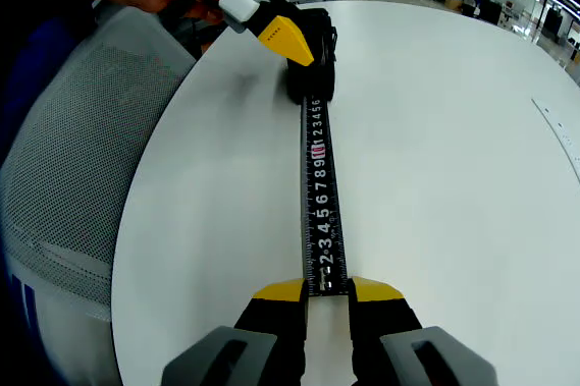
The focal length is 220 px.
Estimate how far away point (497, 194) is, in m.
0.146
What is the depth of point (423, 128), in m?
0.186
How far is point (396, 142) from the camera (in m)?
0.180
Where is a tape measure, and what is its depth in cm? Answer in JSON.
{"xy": [324, 256], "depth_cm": 12.2}
